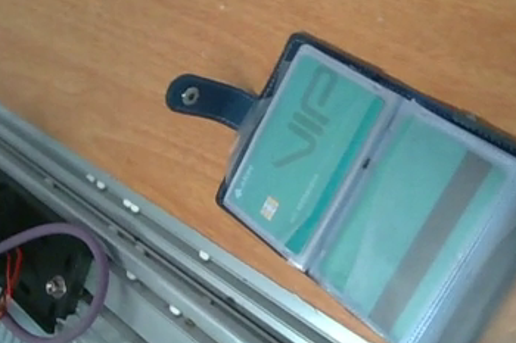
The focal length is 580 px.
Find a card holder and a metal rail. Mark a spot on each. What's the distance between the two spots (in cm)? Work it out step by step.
Card holder: at (491, 283), depth ≈ 22.8 cm
Metal rail: at (285, 342), depth ≈ 31.5 cm
Offset in the image plane ≈ 9.6 cm
Depth offset = 31.5 - 22.8 = 8.7 cm
Total distance = sqrt(offset in the image plane^2 + depth offset^2) = sqrt(9.6^2 + 8.7^2) = 13.0 cm
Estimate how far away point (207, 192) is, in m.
0.332
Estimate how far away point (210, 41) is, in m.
0.339
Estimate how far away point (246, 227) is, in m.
0.305
